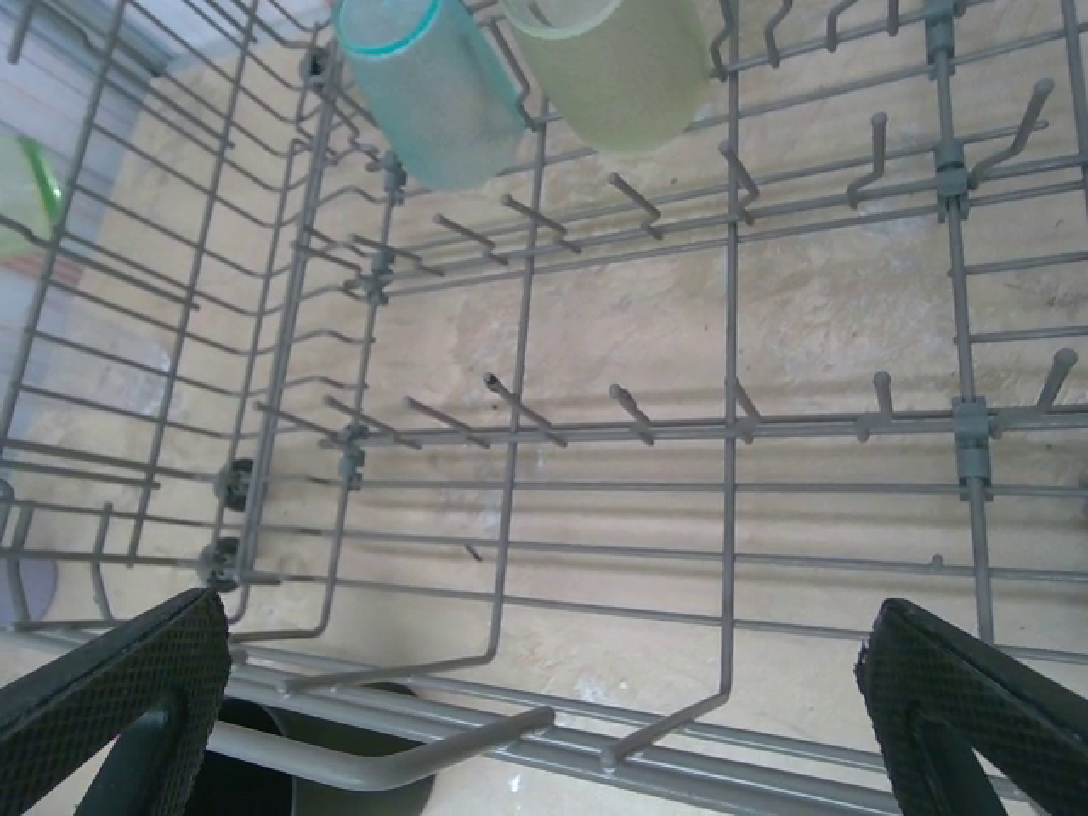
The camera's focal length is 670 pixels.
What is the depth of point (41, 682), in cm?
6.7
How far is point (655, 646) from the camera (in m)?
0.31
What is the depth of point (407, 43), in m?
0.29
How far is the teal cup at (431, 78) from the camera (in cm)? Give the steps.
Real span: about 6.6 cm
Edge pixels: (373, 114), (488, 45)
Span in the image = sqrt((488 - 373)^2 + (114 - 45)^2) = 134 px
Depth = focal length * real span / span in the image = 670 * 6.6 / 134 = 33.0 cm
